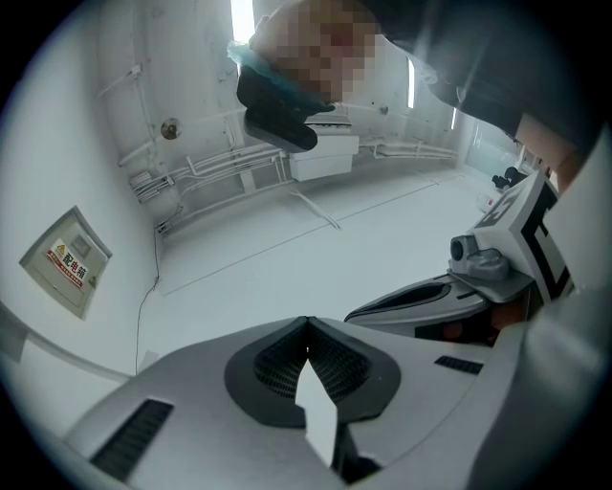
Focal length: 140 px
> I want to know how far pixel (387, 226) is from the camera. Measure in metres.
1.218 m
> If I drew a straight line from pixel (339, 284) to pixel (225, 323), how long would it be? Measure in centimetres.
75.0 cm
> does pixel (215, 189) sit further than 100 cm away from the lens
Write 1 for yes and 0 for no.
1
